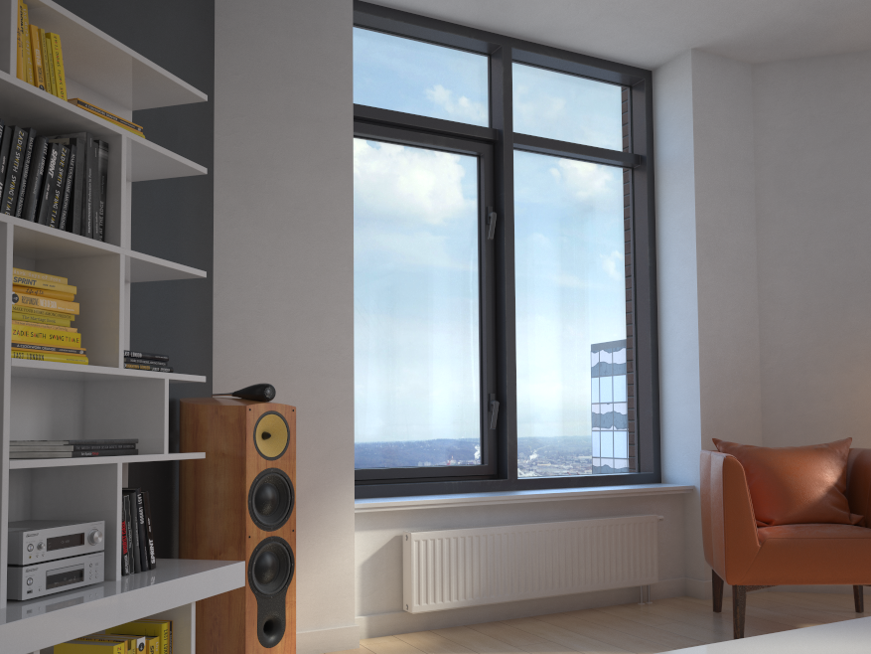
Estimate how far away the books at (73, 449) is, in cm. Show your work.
Opposite edges: (9, 450), (137, 447)
True size ≈ 36.7 cm
Size in the image = √((137 − 9)² + (450 − 447)²) = 128 px
Focal length ≈ 880 px
Distance = focal length × true size ÷ size in the image = 880 × 36.7 ÷ 128 = 252.3 cm
